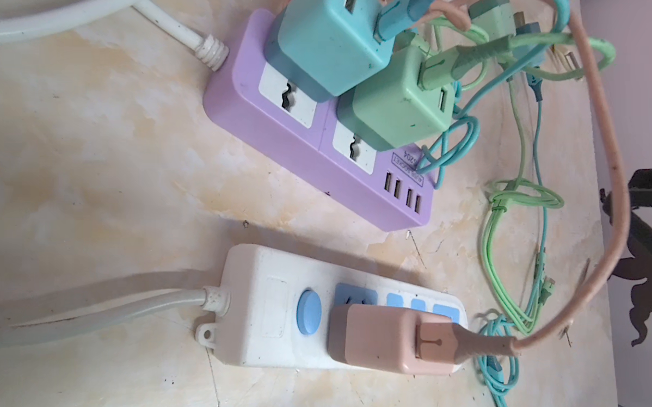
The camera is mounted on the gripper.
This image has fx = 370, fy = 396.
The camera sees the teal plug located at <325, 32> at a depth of 15.6 cm.
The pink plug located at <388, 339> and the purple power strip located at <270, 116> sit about 10.9 cm from each other.
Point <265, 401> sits 18.5 cm from the camera.
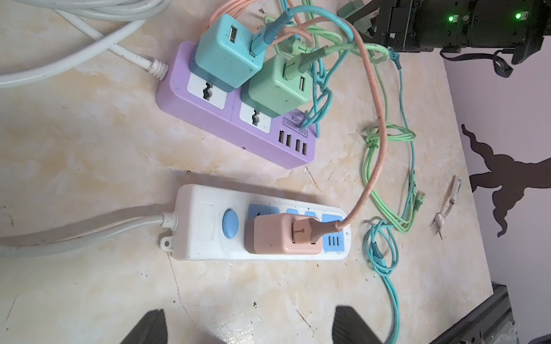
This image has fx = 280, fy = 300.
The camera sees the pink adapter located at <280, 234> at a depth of 19.5 cm.
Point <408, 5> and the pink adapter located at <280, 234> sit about 30.8 cm from each other.
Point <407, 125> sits 50.5 cm from the camera.
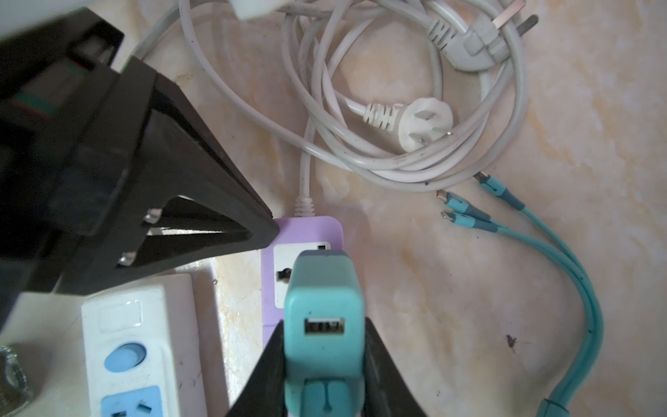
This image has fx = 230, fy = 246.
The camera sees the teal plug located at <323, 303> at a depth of 7.2 cm.
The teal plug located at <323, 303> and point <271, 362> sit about 2.3 cm from each other.
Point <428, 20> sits 16.0 cm from the camera.
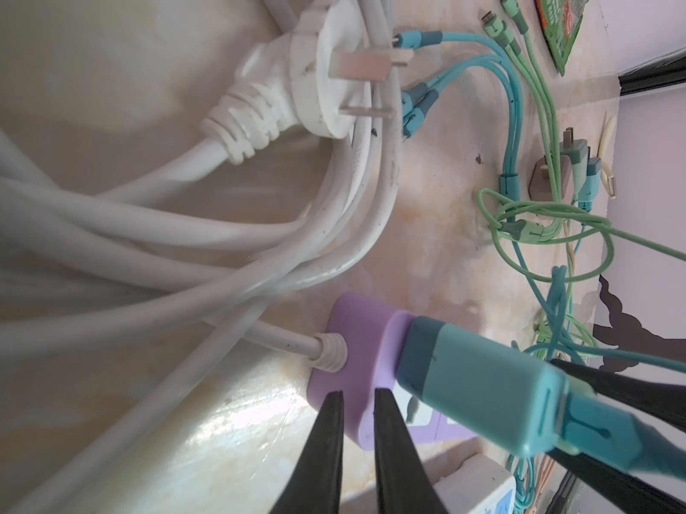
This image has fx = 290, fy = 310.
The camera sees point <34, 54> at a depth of 6.3 cm.
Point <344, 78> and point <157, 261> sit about 6.1 cm from each other.
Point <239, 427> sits 10.6 cm from the camera.
